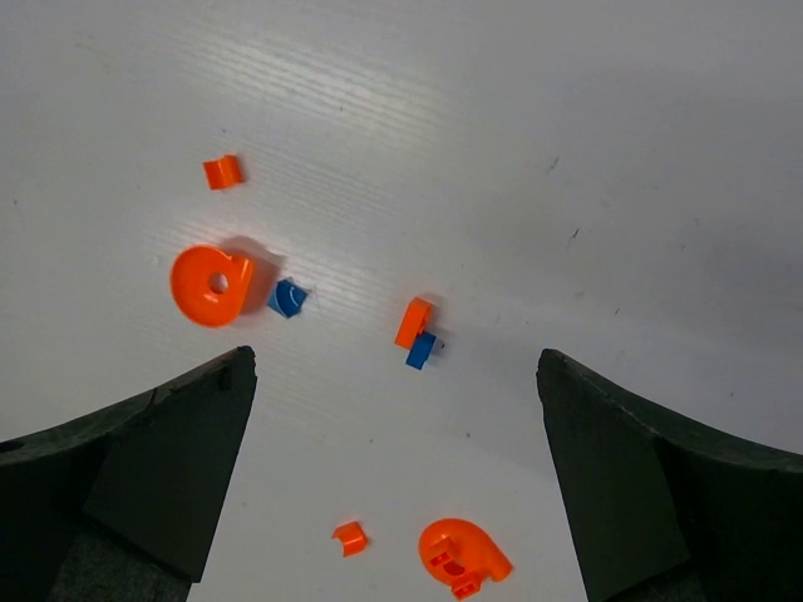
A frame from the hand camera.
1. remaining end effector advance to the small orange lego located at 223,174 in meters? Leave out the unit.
0.14
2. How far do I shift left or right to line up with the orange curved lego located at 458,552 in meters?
right 0.03
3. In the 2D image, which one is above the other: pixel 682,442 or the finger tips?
the finger tips
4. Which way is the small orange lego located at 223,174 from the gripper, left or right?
left
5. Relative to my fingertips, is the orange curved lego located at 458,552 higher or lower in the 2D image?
lower
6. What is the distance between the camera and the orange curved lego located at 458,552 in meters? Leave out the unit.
0.29
